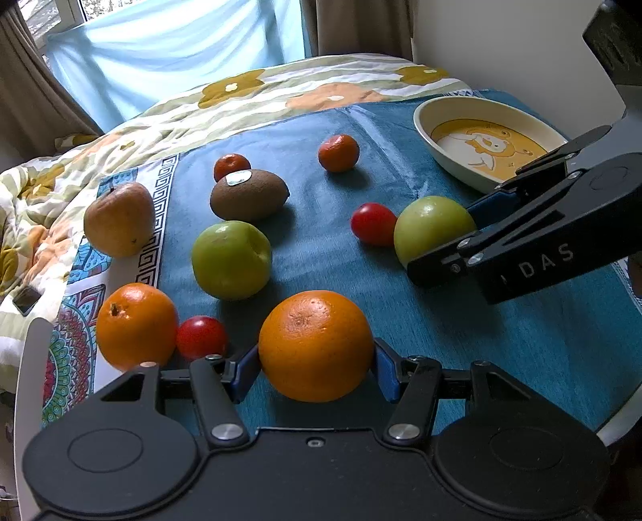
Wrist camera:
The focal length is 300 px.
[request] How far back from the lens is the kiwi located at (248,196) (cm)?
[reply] It's roughly 22.4 centimetres from the lens.
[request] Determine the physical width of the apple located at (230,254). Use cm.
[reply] 5.1 centimetres, roughly.
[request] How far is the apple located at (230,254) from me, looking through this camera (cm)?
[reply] Around 17.4 centimetres.
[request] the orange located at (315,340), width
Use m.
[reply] Looks like 0.052 metres.
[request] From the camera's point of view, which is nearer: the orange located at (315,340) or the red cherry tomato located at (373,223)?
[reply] Looks like the orange.
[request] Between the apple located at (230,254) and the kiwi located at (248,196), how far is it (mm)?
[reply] roughly 71 millimetres
